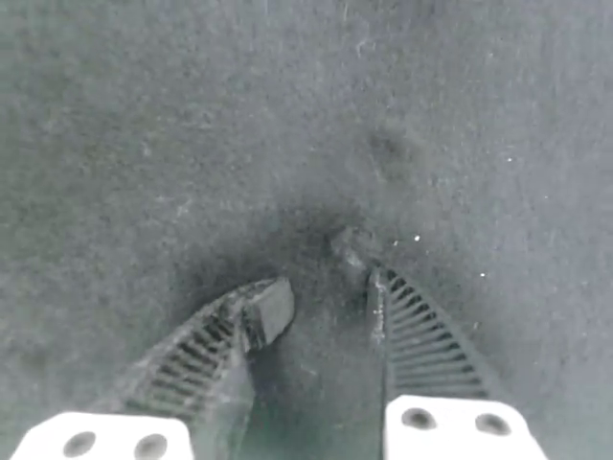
Quick one: depth of the surface at (269, 69)?
1. 1.2cm
2. 2.5cm
3. 4.9cm
4. 9.9cm
4. 9.9cm
Quick one: depth of the surface at (485, 230)?
1. 12.1cm
2. 6.8cm
3. 21.7cm
4. 3.8cm
1. 12.1cm
Quick one: depth of the surface at (595, 249)?
1. 27.8cm
2. 19.4cm
3. 9.4cm
4. 13.5cm
4. 13.5cm
Quick one: depth of the surface at (58, 37)?
1. 17.3cm
2. 8.5cm
3. 35.2cm
2. 8.5cm
Quick one: depth of the surface at (223, 56)?
1. 2.1cm
2. 9.5cm
3. 4.5cm
4. 1.0cm
2. 9.5cm
Quick one: depth of the surface at (447, 229)?
1. 6.3cm
2. 11.8cm
2. 11.8cm
What's the spatial distance between the surface at (447, 229) and the surface at (269, 69)?
1. 6.2cm
2. 13.2cm
1. 6.2cm
